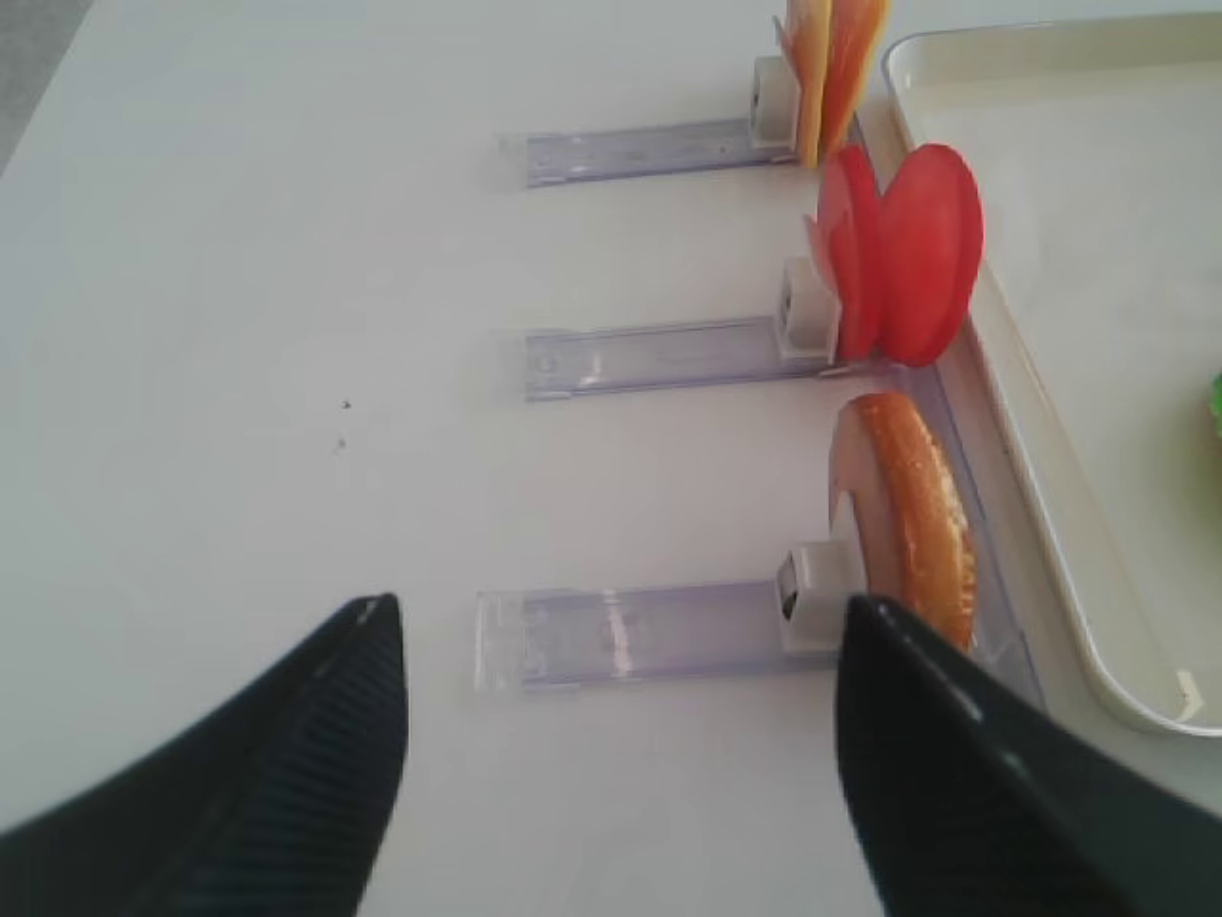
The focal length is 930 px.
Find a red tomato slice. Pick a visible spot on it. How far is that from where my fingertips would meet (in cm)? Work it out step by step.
Where the fingertips would meet: pixel (621, 633), depth ≈ 12.1 cm
Red tomato slice: pixel (846, 243), depth ≈ 34.0 cm
Forward = object depth - fingertip depth = 34.0 - 12.1 = 21.9 cm
Right of the fingertips ≈ 8.4 cm
Down from the fingertips ≈ -9.1 cm
Distance = √(forward² + right² + down²) = √(21.9² + 8.4² + (-9.1)²) = 25.2 cm
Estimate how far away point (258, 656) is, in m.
0.34
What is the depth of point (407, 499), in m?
0.37
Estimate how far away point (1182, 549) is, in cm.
33.5
